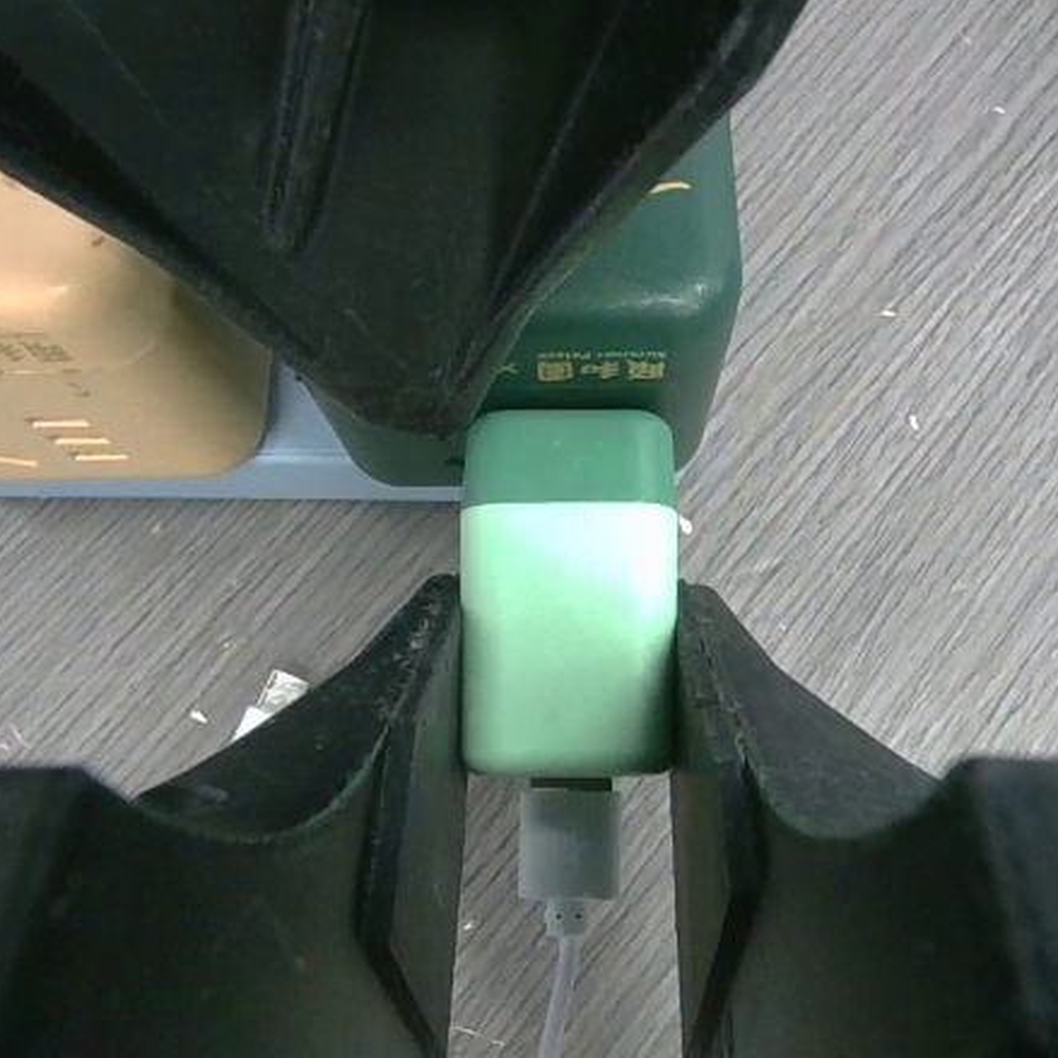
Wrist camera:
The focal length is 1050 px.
Prompt: To grasp the light green plug @ (x=565, y=468), what opening width is needed?
[A] 0.049m
[B] 0.026m
Response: B

Prompt: How far off is the dark green socket cube @ (x=630, y=328) from whoever took this picture?
[A] 0.217m
[B] 0.119m
Response: B

Prompt: How long is the light green plug @ (x=565, y=468), as best you can tell?
[A] 0.015m
[B] 0.044m
[C] 0.026m
[D] 0.009m
Response: B

Prompt: How far is it from the light green plug @ (x=565, y=468) over to the dark green socket cube @ (x=630, y=328)?
Response: 0.020m

